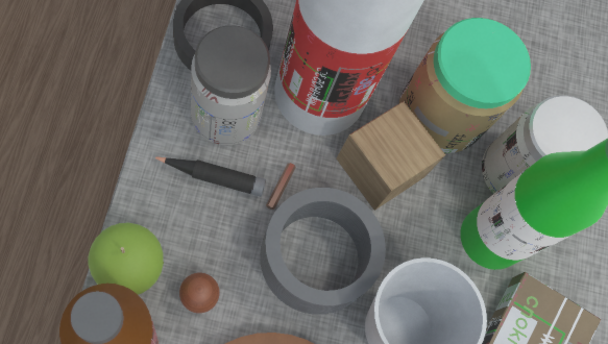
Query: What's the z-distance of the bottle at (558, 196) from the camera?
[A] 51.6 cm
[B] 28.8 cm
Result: A
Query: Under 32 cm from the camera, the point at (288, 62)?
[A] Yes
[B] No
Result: B
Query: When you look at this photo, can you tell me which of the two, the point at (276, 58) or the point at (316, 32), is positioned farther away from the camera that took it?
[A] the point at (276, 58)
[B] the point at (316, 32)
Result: A
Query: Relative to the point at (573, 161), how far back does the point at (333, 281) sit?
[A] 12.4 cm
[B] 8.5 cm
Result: A
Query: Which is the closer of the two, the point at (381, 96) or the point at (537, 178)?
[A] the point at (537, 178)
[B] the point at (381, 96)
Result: A
